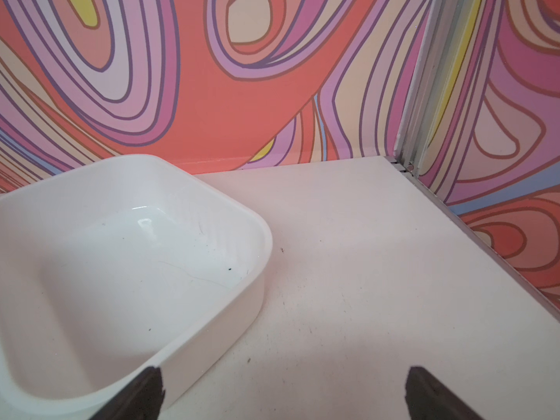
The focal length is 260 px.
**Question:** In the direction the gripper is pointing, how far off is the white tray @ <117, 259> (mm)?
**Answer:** 164

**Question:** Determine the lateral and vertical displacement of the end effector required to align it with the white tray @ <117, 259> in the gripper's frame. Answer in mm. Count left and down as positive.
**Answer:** (+161, +55)

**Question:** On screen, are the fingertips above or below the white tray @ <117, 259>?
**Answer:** below

